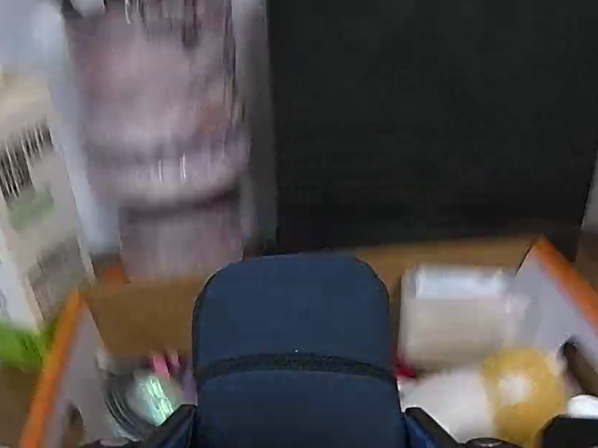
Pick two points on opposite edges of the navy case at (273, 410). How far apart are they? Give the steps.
Physical size ≈ 4.9 cm
Endpoints: (195, 411), (400, 410)
Size in pixels = √((400 - 195)² + (411 - 410)²) = 205 px
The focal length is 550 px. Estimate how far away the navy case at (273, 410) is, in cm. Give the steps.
Distance = focal length · physical size / size in pixels = 550 · 4.9 / 205 = 13.1 cm
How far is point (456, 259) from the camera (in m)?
0.36
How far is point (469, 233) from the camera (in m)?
0.41
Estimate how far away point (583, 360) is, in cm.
30.7
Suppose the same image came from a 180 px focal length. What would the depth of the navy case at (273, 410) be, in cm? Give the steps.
Distance = focal length · physical size / size in pixels = 180 · 4.9 / 205 = 4.3 cm
